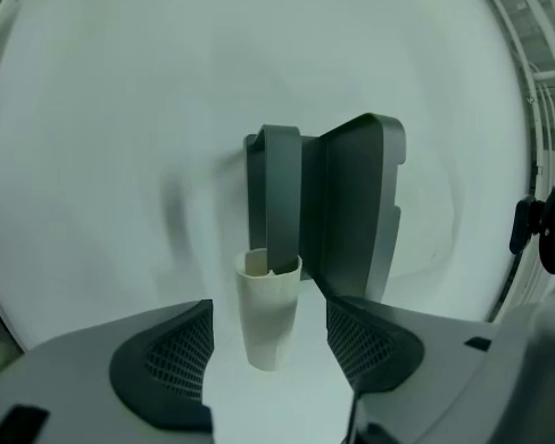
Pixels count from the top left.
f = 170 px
the point at <297, 361> depth value: 26.3 cm
the point at <404, 175> depth from viewpoint: 21.3 cm
sensor-to-point at <195, 225> distance: 16.4 cm
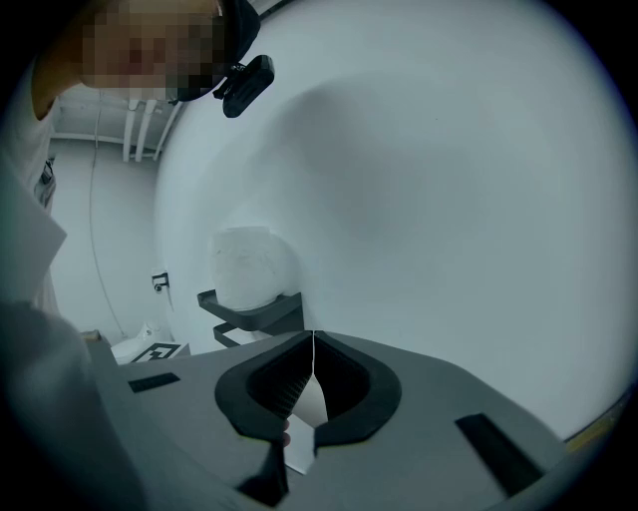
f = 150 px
the roll at <248, 263> depth value: 18.6 cm
the point at <223, 295> depth from viewpoint: 18.2 cm
sensor-to-point at <253, 313> distance: 16.5 cm
